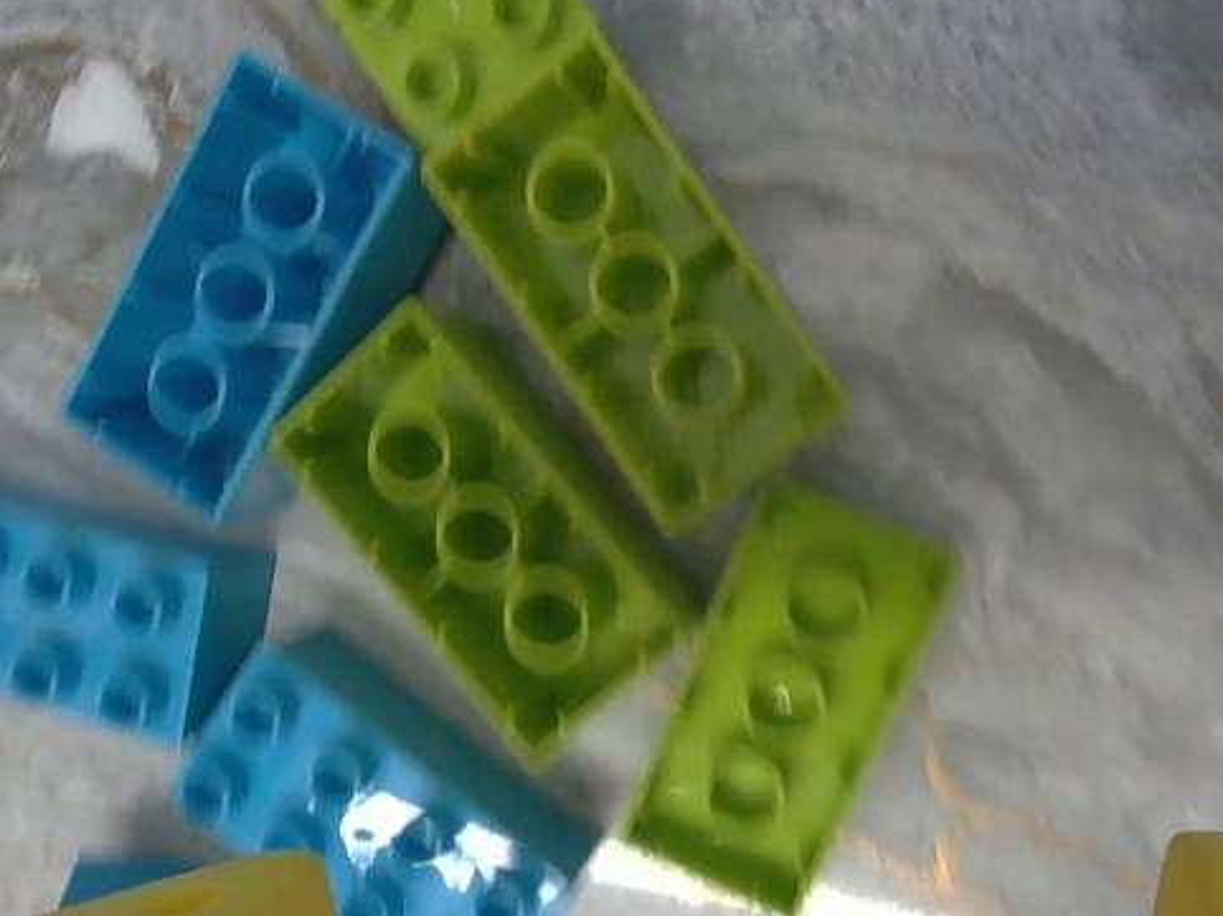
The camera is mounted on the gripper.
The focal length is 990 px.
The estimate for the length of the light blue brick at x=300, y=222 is 2.5 inches.
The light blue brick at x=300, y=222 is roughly 1.3 inches across.
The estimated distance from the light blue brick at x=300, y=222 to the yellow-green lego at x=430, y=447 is 1.5 inches.
